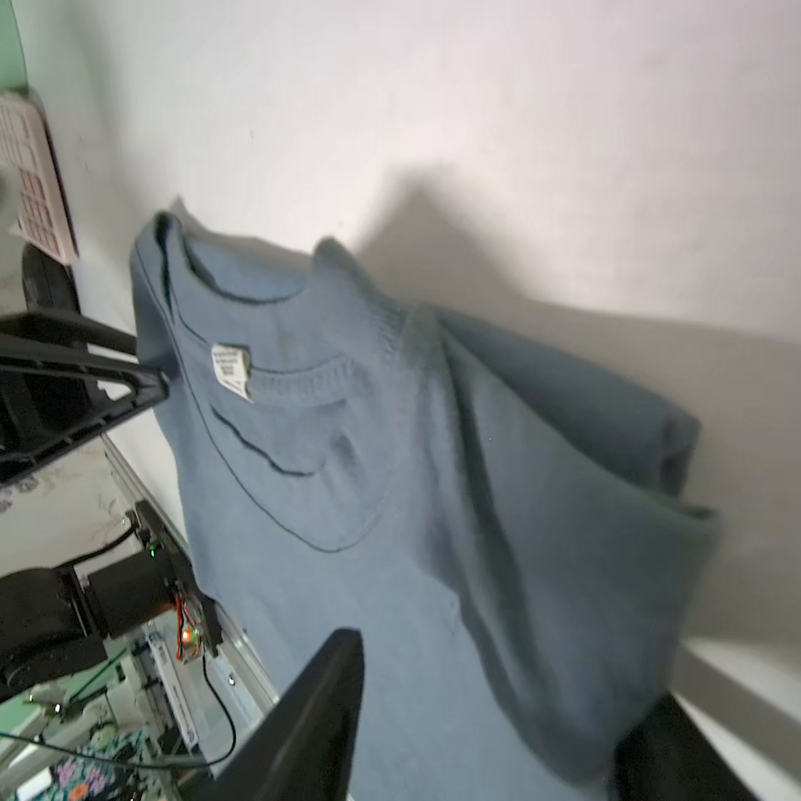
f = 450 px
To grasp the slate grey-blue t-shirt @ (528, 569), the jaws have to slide right.
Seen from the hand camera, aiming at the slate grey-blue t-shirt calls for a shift up.
